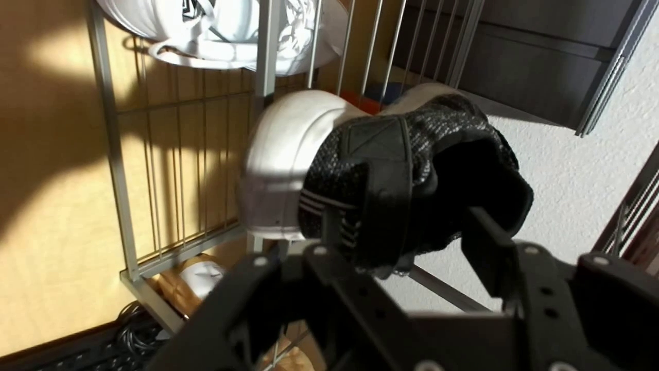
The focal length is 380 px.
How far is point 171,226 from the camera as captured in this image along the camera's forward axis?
0.485m

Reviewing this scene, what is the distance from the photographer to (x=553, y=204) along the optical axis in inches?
29.67

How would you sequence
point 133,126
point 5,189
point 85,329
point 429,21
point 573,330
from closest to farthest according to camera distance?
1. point 573,330
2. point 5,189
3. point 133,126
4. point 85,329
5. point 429,21

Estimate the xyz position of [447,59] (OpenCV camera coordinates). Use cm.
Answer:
(20.2, -22.4, 66.8)

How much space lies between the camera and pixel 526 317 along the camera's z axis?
86 mm

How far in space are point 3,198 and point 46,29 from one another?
14.7cm

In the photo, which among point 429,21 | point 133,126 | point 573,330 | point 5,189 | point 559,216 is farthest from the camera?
point 559,216

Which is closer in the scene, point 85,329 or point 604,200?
point 85,329

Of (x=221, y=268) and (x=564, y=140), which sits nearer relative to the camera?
(x=221, y=268)

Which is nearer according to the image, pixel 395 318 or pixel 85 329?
pixel 395 318

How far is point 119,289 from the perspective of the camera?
0.462m

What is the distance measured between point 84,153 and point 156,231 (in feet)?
0.461

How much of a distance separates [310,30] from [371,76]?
0.341 meters

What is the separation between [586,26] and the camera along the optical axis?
518 millimetres

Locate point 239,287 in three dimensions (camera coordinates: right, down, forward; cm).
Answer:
(-2.6, 2.8, 10.4)

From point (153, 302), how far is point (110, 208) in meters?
0.116

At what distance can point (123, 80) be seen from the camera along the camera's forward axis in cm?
35.6

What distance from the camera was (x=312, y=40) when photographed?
0.408 metres

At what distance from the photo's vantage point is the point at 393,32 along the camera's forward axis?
27.86 inches

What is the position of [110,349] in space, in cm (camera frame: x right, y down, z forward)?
(-26.7, 19.6, 45.6)

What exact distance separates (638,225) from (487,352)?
265 millimetres

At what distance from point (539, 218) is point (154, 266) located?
2.352ft

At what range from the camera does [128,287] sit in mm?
450
